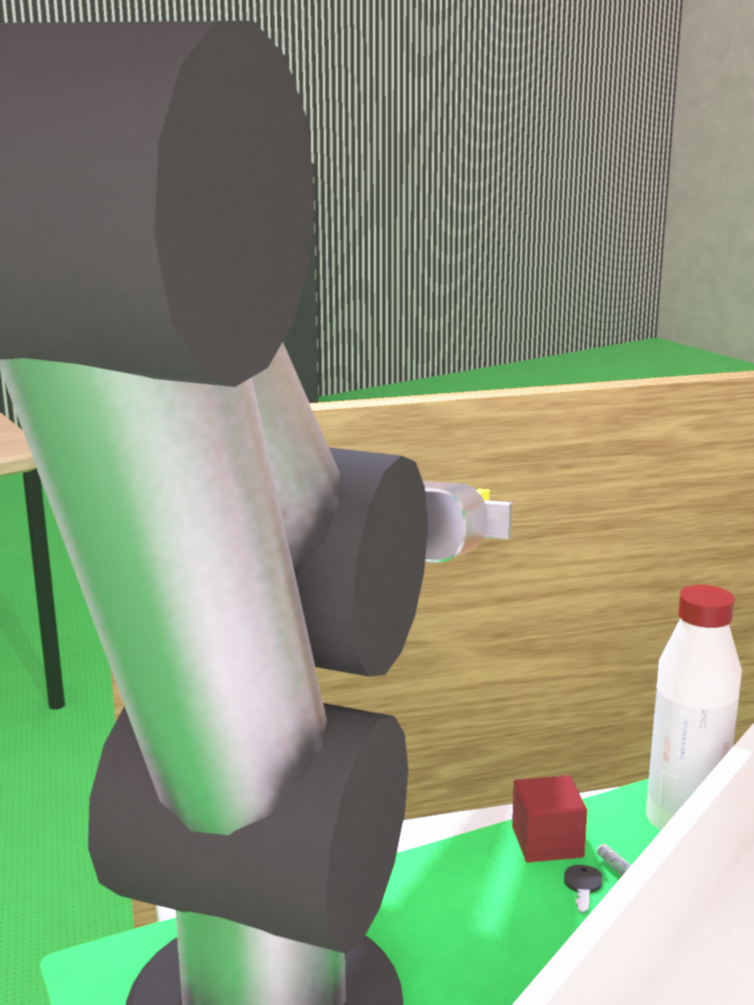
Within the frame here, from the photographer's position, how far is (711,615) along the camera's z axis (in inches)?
27.00

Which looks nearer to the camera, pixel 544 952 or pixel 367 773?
pixel 367 773

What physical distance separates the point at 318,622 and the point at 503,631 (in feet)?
2.154

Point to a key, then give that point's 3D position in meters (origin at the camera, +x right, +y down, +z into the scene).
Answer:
[582, 883], at (0.114, 0.212, 0.686)

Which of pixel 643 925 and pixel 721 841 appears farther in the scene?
pixel 721 841

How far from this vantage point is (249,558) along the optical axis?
1.340 feet

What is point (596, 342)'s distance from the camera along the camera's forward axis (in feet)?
14.704

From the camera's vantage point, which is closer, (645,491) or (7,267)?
(7,267)

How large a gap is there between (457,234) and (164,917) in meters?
3.533

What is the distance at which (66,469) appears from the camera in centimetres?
37.2

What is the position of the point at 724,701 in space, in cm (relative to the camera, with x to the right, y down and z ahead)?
(19.6, 11.2, 69.8)

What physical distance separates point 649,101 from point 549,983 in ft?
13.706

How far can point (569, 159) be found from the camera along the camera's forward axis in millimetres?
4165

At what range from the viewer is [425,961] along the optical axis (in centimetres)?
63.4

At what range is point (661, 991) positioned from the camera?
0.609 meters

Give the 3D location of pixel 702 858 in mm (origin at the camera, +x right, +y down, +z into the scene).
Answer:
(169, 185, 643)

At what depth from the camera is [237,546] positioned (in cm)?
40.1

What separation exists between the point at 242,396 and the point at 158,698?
0.392 feet
